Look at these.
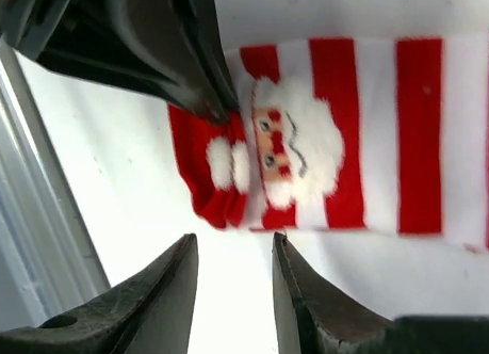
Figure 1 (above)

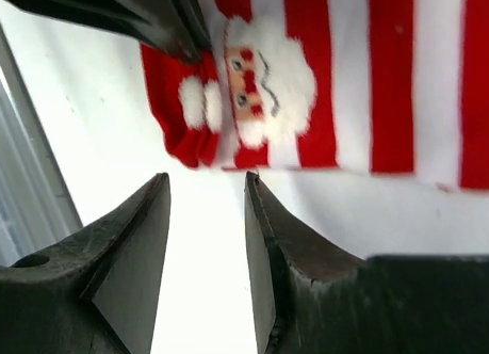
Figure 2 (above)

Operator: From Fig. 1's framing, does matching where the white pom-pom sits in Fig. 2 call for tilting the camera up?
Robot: no
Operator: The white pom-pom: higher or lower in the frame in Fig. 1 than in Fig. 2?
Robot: lower
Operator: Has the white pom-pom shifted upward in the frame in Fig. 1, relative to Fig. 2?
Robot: no
